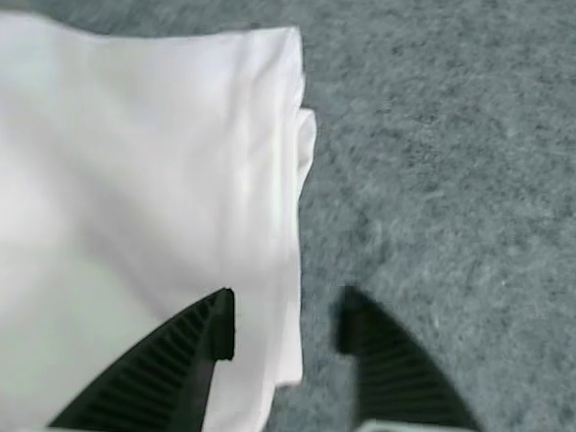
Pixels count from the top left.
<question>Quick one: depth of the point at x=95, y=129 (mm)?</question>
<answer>181mm.</answer>
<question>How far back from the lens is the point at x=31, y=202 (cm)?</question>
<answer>17.2cm.</answer>
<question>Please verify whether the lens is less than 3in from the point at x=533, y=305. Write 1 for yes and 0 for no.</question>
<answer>0</answer>
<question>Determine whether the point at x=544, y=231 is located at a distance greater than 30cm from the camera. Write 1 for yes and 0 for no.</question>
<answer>0</answer>
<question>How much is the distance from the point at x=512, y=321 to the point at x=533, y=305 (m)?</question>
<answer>0.010m.</answer>
